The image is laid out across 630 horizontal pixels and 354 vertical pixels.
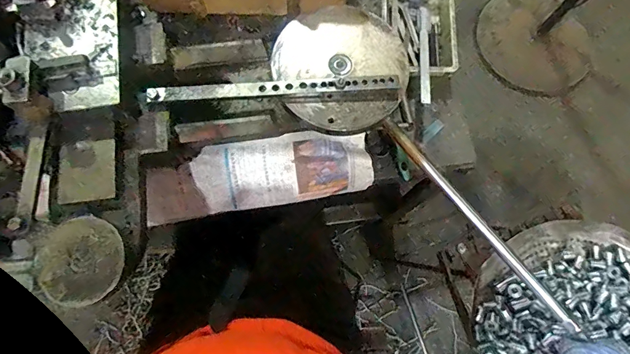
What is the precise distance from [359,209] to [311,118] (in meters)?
0.70

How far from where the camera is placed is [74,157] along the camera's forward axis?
1.639ft

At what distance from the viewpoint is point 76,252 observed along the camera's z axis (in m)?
0.45

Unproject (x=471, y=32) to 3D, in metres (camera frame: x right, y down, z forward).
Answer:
(0.629, -0.580, 1.585)

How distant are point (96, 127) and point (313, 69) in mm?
297

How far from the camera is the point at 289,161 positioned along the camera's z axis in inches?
24.57

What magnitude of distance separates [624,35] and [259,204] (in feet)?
6.26

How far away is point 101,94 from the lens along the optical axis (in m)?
0.47

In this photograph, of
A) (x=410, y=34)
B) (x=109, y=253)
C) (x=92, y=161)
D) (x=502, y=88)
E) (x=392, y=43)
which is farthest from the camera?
(x=502, y=88)

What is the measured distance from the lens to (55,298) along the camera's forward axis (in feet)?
1.45

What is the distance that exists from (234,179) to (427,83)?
1.158 feet

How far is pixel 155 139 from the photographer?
0.52 meters

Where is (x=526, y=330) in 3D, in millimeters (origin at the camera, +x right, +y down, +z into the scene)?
(339, 246, 632)

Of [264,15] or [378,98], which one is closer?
[378,98]

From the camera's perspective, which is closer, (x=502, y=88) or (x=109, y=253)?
(x=109, y=253)

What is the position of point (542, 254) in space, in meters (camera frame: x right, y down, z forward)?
(0.394, 0.135, 0.684)

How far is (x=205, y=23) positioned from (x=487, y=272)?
674 mm

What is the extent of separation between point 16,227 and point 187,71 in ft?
0.95

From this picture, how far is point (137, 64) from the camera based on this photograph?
0.54 m

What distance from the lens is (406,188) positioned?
108.1 centimetres

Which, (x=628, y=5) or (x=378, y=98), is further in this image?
(x=628, y=5)

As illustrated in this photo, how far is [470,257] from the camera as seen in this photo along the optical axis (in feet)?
2.25

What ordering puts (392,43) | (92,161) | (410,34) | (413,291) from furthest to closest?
(413,291) > (410,34) > (392,43) > (92,161)
